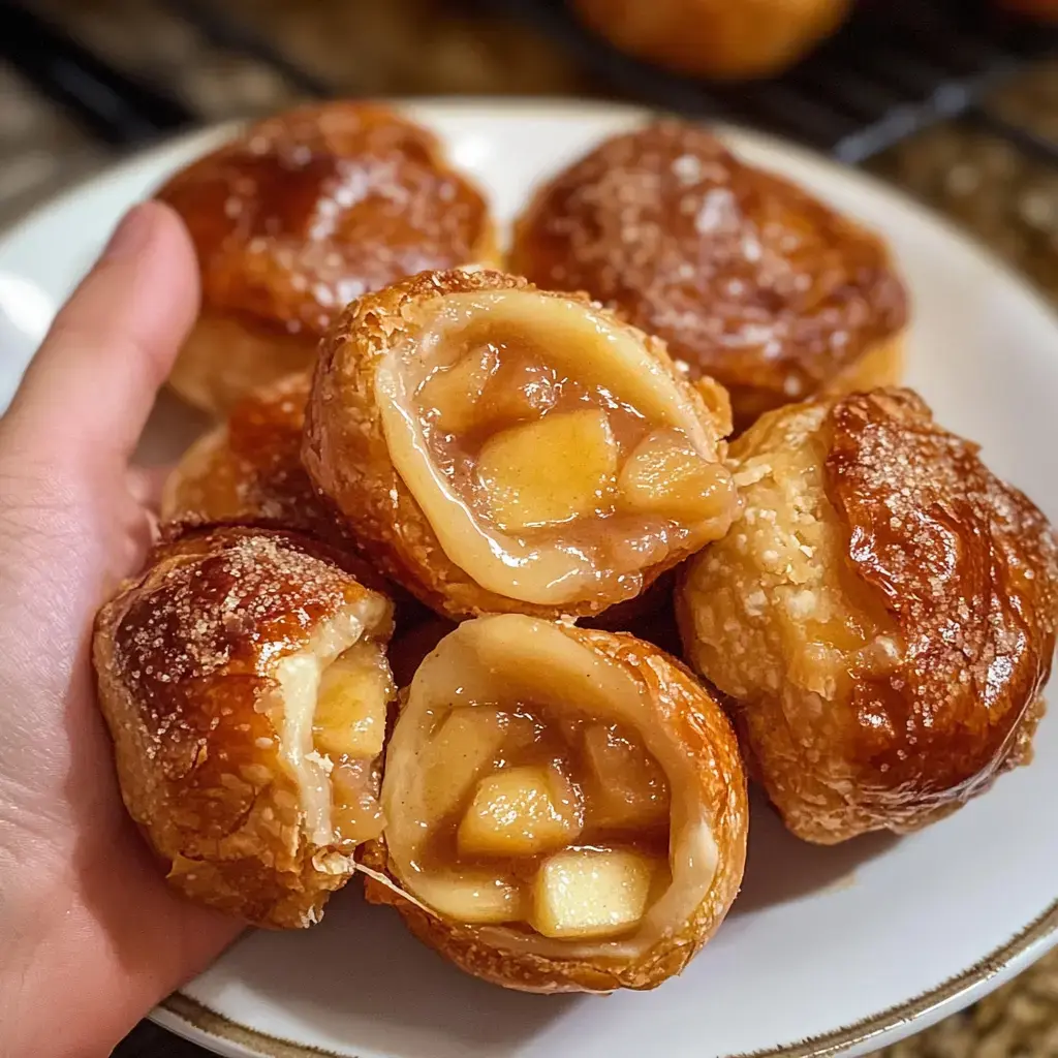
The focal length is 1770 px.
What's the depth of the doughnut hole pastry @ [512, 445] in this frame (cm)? 25.4 cm
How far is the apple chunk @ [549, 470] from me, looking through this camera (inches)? 10.0 in
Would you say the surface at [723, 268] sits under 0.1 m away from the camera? No
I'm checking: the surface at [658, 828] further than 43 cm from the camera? No
